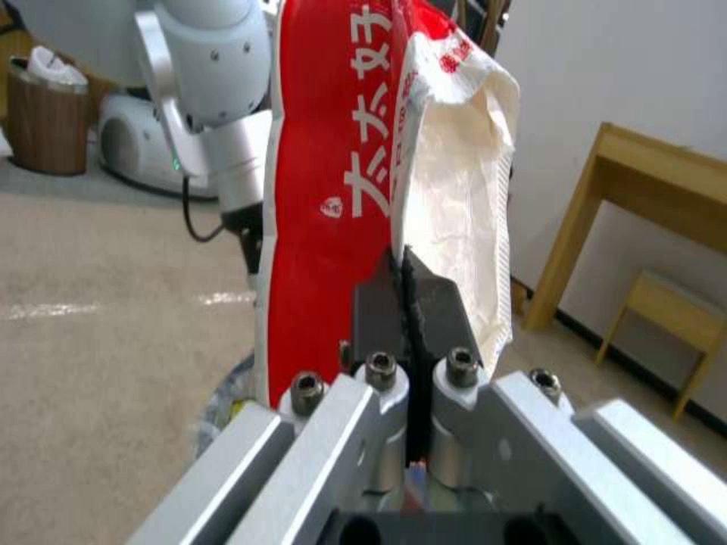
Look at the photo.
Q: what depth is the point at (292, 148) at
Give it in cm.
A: 16.5 centimetres.
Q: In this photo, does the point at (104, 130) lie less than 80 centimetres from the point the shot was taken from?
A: No.
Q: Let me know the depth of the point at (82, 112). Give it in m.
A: 1.391 metres.
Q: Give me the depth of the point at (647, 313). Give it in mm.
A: 1656 millimetres.
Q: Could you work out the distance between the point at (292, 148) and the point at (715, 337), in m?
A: 1.994 metres.
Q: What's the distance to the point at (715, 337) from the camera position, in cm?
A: 149.6 centimetres.
